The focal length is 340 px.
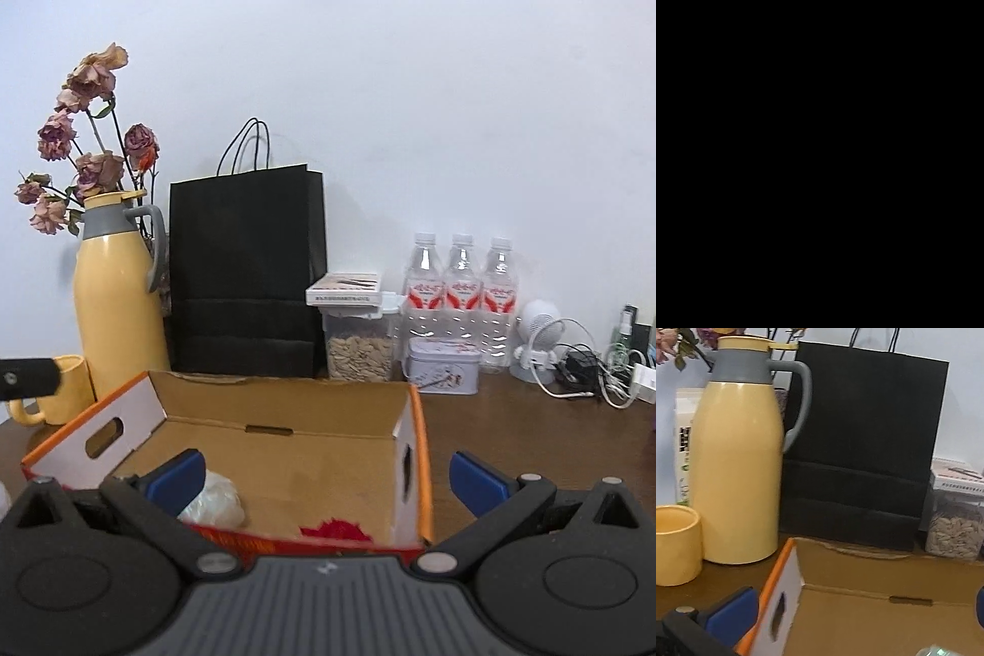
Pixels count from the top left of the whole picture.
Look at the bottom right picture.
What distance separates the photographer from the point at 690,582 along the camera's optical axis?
1.379 ft

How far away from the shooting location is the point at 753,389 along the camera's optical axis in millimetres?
434

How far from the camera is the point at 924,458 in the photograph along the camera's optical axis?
53.1 cm

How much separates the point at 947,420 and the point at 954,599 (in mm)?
354

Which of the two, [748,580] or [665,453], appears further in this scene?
[665,453]

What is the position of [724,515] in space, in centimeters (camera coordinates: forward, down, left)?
(45.1, 3.0, 13.1)

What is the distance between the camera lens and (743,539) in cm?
46.7

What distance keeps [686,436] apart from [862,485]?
0.301 meters

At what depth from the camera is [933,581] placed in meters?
0.414

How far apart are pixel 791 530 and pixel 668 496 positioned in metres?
0.360

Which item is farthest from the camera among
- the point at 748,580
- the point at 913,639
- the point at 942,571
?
the point at 748,580

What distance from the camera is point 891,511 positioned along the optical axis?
0.564 m

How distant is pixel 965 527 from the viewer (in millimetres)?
536

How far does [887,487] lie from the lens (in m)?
0.556

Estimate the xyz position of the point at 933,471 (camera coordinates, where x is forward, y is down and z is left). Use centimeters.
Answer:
(52.8, -3.4, -18.1)

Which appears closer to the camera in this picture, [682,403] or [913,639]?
[913,639]

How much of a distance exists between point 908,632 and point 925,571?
0.276ft
